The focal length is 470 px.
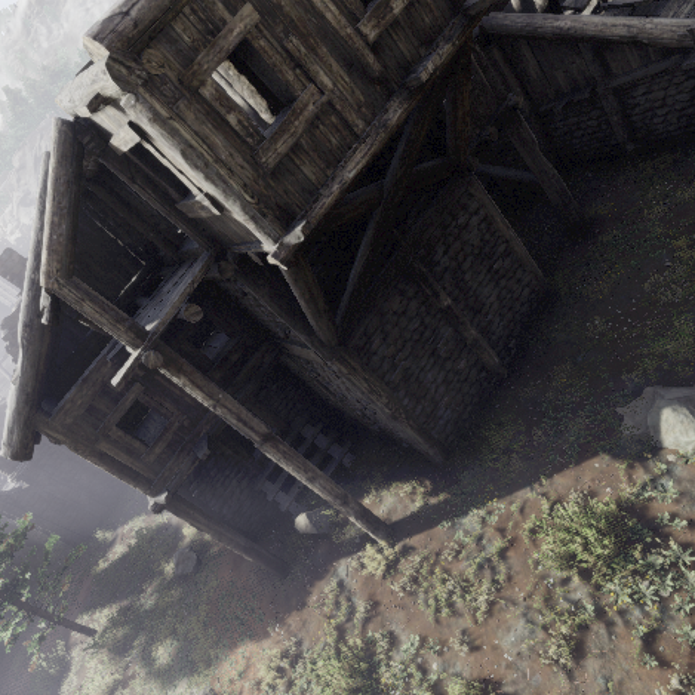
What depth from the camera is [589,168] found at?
51.6 ft

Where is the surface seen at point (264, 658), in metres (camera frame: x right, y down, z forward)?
(-2.07, 7.73, 11.19)

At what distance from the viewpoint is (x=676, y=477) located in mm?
7912

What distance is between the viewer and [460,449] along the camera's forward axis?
11.6m

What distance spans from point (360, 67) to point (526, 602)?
8938mm

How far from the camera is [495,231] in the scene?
11445 mm

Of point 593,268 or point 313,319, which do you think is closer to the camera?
point 313,319

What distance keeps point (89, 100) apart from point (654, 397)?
9.98 meters

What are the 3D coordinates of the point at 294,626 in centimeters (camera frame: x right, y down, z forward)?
(-134, 693, 1128)

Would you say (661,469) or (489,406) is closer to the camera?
(661,469)

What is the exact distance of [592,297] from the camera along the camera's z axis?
1166 centimetres

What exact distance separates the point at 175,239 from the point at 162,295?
1.48m

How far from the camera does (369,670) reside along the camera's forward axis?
9.28 meters

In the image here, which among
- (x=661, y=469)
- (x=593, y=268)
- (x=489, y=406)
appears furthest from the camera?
(x=593, y=268)

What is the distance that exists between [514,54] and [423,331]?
9.72 metres

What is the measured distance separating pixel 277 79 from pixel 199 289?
540 centimetres

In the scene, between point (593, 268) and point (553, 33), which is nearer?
point (593, 268)

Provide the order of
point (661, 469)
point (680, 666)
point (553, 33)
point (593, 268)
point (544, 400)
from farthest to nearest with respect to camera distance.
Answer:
point (553, 33) → point (593, 268) → point (544, 400) → point (661, 469) → point (680, 666)

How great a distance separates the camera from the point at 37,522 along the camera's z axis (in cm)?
2210

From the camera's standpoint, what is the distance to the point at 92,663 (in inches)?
612

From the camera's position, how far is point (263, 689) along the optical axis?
10.5 meters

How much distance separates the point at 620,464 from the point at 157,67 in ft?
30.2

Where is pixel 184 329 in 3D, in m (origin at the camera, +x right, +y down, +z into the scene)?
(-3.65, -0.37, 10.41)
